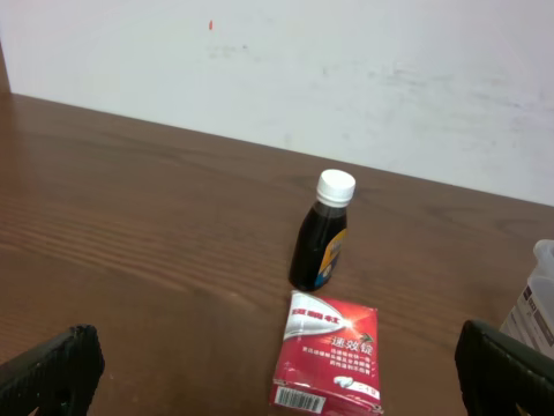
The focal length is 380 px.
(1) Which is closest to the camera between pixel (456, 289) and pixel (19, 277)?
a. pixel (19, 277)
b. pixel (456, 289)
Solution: a. pixel (19, 277)
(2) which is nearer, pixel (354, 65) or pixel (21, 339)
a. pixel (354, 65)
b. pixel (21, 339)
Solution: b. pixel (21, 339)
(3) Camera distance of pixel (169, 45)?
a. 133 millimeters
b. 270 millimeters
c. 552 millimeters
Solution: c. 552 millimeters
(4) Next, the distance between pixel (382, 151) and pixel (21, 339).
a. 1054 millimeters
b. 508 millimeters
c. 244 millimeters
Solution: b. 508 millimeters
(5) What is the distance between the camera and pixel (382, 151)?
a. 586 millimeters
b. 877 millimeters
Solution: a. 586 millimeters
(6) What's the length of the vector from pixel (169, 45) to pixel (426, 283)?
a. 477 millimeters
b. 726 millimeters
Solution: a. 477 millimeters
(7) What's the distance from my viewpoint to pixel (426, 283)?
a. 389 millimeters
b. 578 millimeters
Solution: a. 389 millimeters
